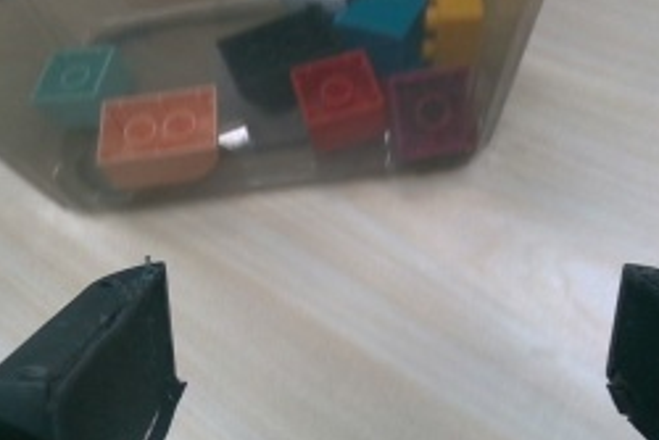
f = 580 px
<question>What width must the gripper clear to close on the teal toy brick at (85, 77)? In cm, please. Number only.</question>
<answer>2</answer>
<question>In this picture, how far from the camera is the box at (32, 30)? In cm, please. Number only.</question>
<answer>15</answer>
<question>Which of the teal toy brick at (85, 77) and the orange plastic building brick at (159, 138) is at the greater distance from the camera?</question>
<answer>orange plastic building brick</answer>
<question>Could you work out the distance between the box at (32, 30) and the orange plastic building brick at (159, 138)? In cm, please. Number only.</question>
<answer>6</answer>
